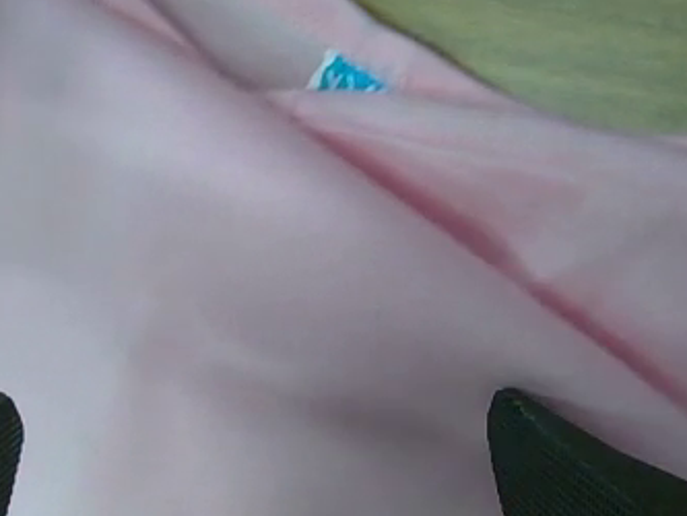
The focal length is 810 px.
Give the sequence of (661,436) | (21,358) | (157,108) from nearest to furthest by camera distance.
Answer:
(661,436) < (157,108) < (21,358)

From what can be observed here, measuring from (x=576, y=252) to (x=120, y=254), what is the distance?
0.337 feet

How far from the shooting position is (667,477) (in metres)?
0.102

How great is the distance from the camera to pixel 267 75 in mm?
199

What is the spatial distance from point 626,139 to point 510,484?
0.064m

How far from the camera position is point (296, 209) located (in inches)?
6.44

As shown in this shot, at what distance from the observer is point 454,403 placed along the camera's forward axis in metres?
0.155

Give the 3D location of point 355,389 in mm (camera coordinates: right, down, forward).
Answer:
(2, 27, 164)

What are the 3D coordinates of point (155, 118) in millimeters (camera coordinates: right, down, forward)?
(-42, -31, 179)

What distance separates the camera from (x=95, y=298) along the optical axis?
195 millimetres

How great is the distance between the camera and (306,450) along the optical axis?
0.173 meters

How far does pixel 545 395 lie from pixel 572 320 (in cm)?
1.5

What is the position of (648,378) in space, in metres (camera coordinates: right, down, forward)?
(0.053, 0.021, 0.144)

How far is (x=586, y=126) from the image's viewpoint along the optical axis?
154 millimetres

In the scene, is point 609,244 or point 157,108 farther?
point 157,108

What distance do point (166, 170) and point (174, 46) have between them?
0.114ft

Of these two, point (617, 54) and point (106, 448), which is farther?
point (106, 448)

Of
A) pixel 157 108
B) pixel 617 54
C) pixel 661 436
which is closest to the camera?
pixel 661 436

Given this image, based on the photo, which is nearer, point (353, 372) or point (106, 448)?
point (353, 372)

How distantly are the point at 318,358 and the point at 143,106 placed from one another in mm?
69

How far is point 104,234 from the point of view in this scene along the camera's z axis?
0.191 metres

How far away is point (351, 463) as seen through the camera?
0.169m

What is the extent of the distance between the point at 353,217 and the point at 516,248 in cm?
3.1
